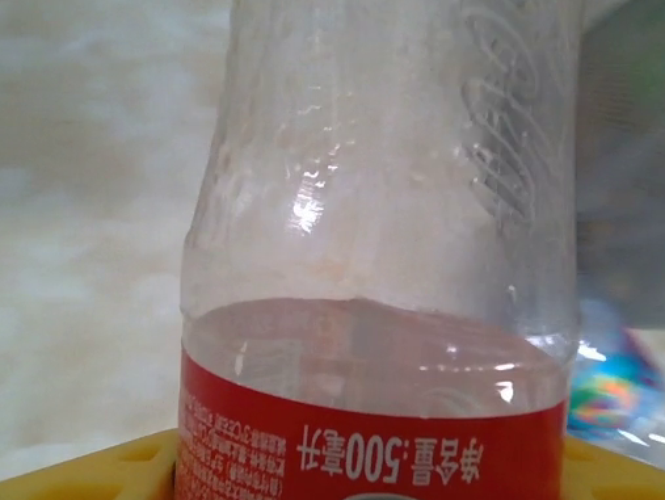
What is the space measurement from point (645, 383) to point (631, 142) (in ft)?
0.421

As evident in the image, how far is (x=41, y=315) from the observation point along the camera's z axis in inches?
8.46

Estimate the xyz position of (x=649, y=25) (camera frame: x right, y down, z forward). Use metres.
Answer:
(0.162, -0.114, 0.259)

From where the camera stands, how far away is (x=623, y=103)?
0.265 metres

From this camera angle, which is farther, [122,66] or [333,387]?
[122,66]

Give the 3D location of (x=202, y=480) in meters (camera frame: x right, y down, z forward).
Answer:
(-0.016, 0.028, 0.062)

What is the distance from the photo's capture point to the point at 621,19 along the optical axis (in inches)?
11.08

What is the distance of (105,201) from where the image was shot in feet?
0.777

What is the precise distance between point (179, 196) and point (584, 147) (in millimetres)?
222

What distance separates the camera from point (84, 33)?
0.250m

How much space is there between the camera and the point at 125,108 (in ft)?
0.821

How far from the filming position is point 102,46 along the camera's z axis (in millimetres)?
252

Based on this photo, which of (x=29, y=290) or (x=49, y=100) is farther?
(x=49, y=100)

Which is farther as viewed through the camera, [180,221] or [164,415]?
[180,221]

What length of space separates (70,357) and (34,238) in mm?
53

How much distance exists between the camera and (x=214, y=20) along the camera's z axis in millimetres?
283

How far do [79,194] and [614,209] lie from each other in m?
0.274
